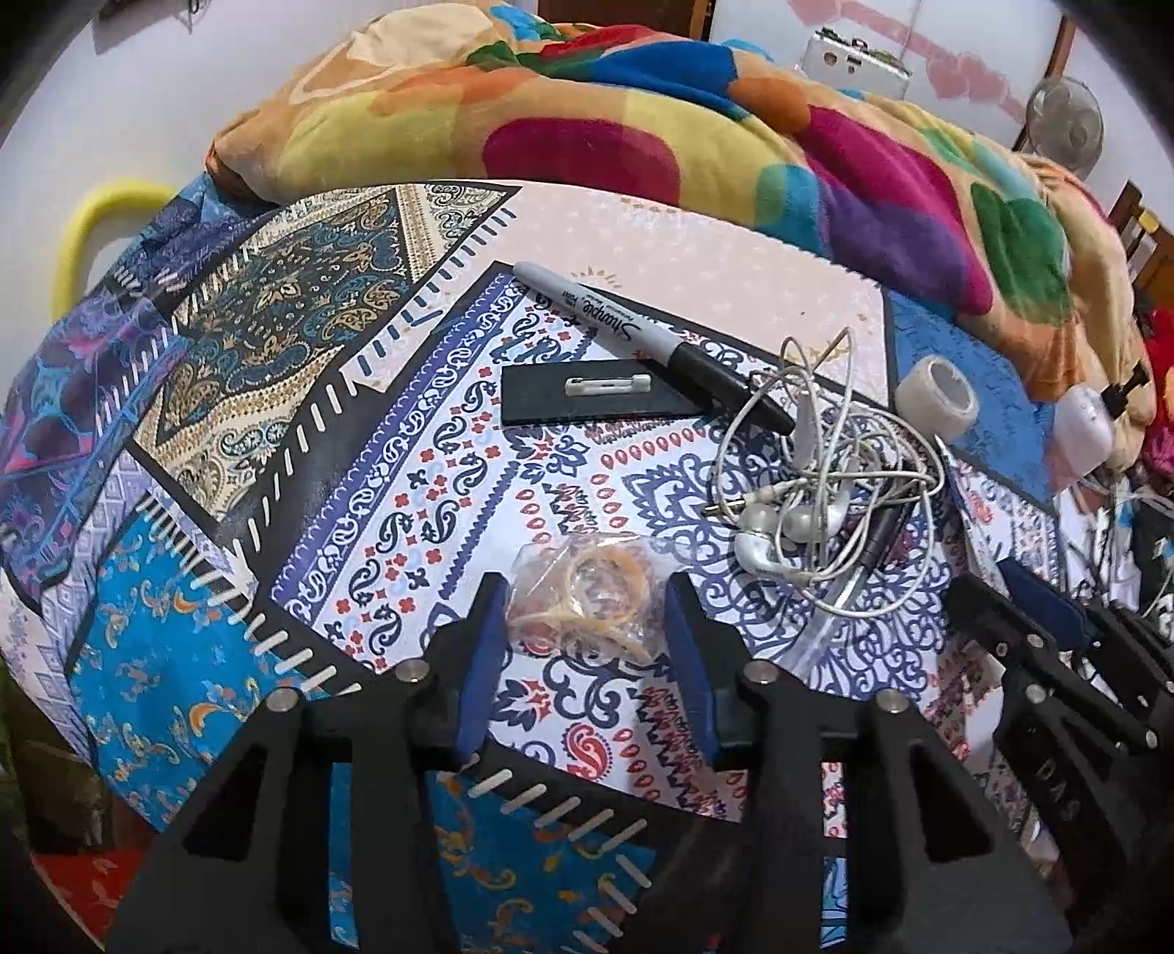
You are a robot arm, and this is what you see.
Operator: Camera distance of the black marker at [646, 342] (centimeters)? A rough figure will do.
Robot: 16
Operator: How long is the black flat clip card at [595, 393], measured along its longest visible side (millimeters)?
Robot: 68
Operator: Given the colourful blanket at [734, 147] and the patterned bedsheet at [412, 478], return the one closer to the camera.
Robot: patterned bedsheet
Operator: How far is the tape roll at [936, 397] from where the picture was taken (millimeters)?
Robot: 144
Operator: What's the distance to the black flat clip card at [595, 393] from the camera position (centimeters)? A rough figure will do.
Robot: 16
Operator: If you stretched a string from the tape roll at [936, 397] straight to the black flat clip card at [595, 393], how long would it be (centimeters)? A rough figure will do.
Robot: 14
